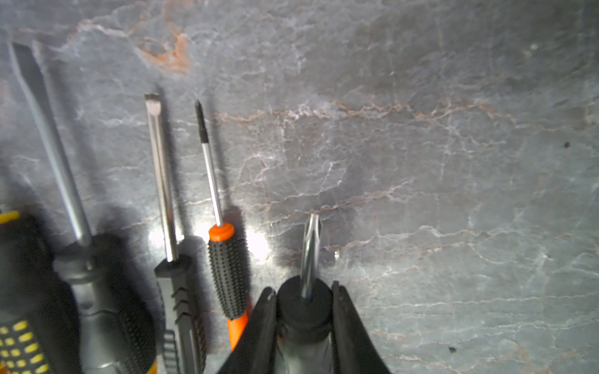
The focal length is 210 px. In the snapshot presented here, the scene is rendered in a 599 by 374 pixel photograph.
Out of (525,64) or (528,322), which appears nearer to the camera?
(525,64)

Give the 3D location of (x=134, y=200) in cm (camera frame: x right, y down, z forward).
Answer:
(-7.8, 0.8, 9.8)

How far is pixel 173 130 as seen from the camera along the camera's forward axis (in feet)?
0.290

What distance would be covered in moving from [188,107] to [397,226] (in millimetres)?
105

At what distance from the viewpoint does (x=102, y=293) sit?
9.4 cm

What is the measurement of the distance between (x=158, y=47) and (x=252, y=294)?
0.374ft

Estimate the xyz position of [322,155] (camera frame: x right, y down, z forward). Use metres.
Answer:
(0.010, -0.011, 0.091)

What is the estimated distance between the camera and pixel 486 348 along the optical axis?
0.125 metres

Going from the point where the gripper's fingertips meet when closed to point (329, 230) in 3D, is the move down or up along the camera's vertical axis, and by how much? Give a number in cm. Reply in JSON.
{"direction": "up", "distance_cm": 2.9}

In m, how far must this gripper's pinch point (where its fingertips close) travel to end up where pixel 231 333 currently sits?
0.045

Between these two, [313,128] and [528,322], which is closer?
[313,128]

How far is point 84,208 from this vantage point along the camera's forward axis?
3.93 inches

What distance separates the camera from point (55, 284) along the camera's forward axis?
10.1cm

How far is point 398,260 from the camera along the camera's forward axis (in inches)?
4.19

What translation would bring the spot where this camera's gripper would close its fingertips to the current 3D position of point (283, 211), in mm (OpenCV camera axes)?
(-8, -38, 4)

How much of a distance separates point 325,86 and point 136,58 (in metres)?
0.074

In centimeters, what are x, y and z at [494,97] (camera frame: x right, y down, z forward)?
(7.8, -3.2, 8.4)

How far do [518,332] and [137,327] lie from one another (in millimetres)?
210

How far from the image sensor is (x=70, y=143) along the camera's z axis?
90 mm

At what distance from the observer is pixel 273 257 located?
10.7 centimetres

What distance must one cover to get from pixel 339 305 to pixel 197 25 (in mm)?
111

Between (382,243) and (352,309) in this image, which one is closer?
(352,309)

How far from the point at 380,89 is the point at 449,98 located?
0.092 feet

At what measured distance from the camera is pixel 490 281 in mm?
110

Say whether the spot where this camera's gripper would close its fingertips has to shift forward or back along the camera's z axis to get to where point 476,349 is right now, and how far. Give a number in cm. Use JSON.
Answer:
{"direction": "forward", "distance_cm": 3.0}
